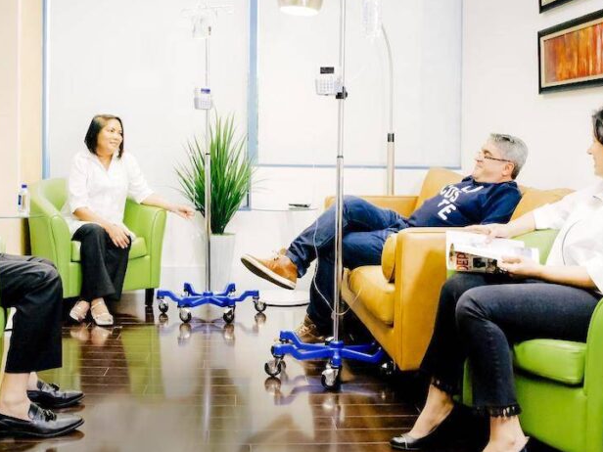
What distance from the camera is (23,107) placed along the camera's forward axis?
4.46 metres

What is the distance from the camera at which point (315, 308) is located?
12.8 ft

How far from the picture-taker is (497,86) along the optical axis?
4.43 metres

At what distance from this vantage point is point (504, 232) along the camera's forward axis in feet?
9.53

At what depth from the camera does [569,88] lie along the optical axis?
354 cm

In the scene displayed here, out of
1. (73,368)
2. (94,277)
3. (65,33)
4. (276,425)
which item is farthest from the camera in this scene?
(65,33)

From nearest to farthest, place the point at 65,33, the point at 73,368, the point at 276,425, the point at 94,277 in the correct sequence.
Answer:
the point at 276,425
the point at 73,368
the point at 94,277
the point at 65,33

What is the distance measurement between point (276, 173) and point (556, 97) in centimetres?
197

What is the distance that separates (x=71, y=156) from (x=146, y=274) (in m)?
1.09

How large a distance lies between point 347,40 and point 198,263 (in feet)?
6.02

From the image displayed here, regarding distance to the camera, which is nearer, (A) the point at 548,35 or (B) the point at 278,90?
(A) the point at 548,35

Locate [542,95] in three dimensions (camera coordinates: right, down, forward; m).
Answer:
(1.23, -0.67, 3.84)

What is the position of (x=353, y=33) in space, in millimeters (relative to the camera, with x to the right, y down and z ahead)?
(352, -1304, 5024)

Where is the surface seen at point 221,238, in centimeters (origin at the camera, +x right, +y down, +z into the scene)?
(-51, 8, 468)

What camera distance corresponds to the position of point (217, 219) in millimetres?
4699

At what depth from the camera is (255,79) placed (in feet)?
16.3

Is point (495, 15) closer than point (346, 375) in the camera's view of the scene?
No

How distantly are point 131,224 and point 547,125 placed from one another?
2.46m

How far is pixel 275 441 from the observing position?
2440 millimetres

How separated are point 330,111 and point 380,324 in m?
2.28

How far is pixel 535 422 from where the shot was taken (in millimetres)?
2240

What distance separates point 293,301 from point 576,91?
2117 mm

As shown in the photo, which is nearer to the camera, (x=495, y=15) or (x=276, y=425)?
(x=276, y=425)
